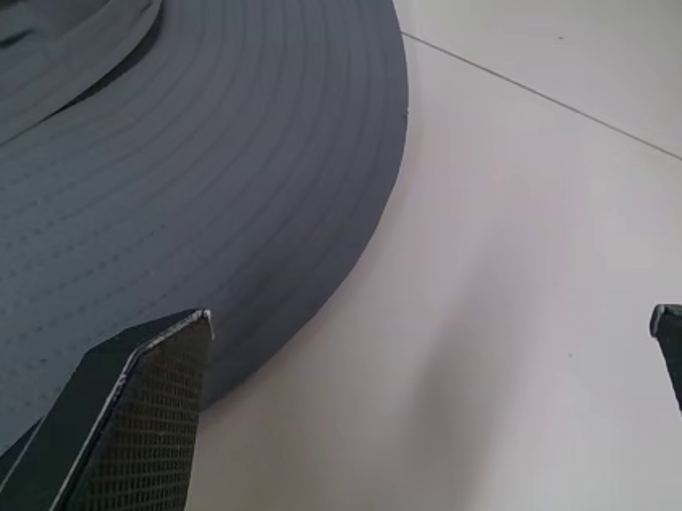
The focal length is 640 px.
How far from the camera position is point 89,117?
0.578ft

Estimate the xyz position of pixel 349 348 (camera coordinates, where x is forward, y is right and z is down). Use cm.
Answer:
(18.1, 0.3, 2.7)

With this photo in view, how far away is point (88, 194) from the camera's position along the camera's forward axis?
0.17 meters

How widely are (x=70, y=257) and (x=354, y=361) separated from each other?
0.263 ft

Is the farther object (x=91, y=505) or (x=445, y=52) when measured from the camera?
(x=445, y=52)

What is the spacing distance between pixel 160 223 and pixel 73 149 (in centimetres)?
3.1

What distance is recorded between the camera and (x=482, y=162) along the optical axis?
0.23 meters

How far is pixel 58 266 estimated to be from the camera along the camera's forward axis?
0.16 metres

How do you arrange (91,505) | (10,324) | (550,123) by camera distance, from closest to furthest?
1. (91,505)
2. (10,324)
3. (550,123)

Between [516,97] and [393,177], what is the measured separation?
70mm

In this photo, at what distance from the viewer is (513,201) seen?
0.22 m

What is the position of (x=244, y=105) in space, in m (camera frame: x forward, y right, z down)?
(0.195, -0.029, -0.045)

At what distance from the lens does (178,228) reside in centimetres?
16.9

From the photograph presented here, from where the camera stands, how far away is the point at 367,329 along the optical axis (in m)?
0.18

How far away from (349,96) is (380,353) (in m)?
0.09

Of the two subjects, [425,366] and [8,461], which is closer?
[8,461]

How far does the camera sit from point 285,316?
0.17m

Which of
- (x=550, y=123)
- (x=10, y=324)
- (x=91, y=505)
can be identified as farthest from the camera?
(x=550, y=123)

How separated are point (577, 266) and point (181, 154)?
0.441 feet

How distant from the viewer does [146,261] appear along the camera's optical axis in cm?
16.2

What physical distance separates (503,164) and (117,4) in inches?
5.34

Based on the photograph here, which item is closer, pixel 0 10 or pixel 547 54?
pixel 0 10

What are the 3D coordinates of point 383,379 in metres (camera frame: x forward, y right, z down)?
(0.181, 0.012, 0.035)
